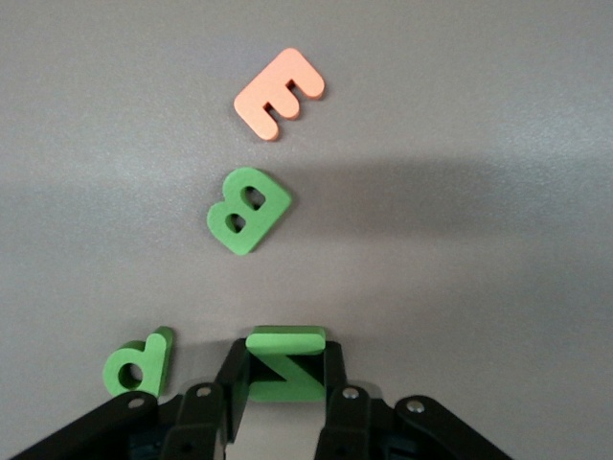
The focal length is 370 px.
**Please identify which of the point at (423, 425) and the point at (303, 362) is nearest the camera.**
The point at (423, 425)

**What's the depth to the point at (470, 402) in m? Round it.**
0.16m

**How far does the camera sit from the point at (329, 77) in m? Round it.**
0.15m

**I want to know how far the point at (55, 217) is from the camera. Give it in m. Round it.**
0.15m

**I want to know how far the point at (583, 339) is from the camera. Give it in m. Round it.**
0.16m

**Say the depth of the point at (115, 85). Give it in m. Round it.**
0.15m

